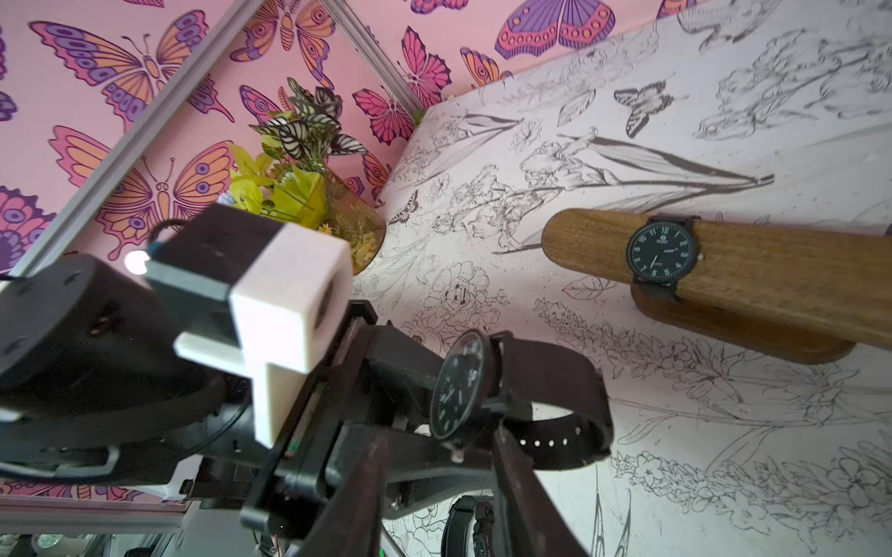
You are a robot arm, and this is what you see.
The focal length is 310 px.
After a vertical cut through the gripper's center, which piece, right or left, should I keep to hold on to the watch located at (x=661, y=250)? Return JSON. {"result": "right"}
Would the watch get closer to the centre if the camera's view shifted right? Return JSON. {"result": "yes"}
